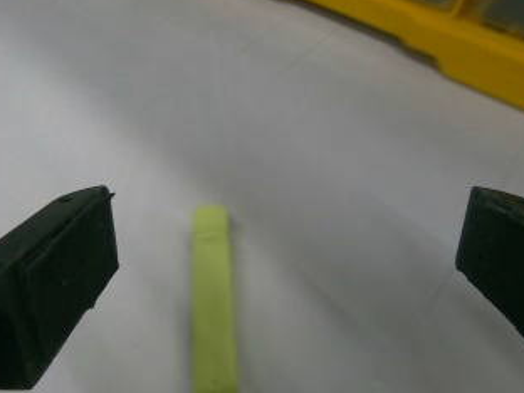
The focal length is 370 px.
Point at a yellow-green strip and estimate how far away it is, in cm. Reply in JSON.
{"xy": [215, 324], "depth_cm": 11.9}
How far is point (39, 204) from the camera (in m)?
0.15
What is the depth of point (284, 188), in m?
0.16
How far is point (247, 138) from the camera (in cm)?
17.4
